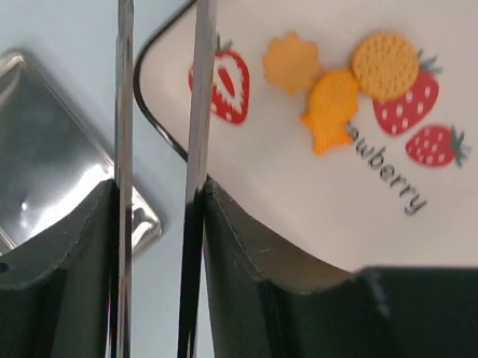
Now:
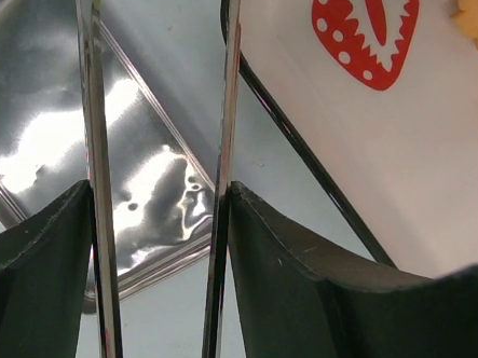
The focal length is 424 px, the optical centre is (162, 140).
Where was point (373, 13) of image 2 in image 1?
[224, 80]
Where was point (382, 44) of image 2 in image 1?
[233, 98]
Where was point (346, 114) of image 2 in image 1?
[221, 143]
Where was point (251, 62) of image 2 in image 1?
[157, 116]
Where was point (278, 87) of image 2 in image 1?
[176, 130]
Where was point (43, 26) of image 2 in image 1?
[26, 108]
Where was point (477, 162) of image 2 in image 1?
[306, 164]
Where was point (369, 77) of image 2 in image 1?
[229, 117]
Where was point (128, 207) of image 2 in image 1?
hidden
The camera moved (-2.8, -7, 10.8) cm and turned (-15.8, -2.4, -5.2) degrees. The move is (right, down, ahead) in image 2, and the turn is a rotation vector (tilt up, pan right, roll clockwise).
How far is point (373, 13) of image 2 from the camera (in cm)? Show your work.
In image 1: (224, 80)
Lens distortion: small
With the camera's turn undone = (224, 80) rotated by (15.8, 2.4, 5.2) degrees = (259, -41)
Shift in x = 259 − 373 = -114 px
Pixels from centre = 259 − 162 = 97 px
Depth = (focal length × move right − pixels from centre × move ahead) / shift = (424 × (-2.8) − 97 × 10.8) / (-114) = (-1187.2 − 1047.6) / (-114) = -2234.8 / (-114) = 19.6 cm
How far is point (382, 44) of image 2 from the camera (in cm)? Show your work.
In image 1: (233, 98)
Lens distortion: small
With the camera's turn undone = (233, 98) rotated by (15.8, 2.4, 5.2) degrees = (266, -19)
Shift in x = 266 − 382 = -116 px
Pixels from centre = 266 − 162 = 104 px
Depth = (focal length × move right − pixels from centre × move ahead) / shift = (424 × (-2.8) − 104 × 10.8) / (-116) = (-1187.2 − 1123.2) / (-116) = -2310.4 / (-116) = 19.9 cm
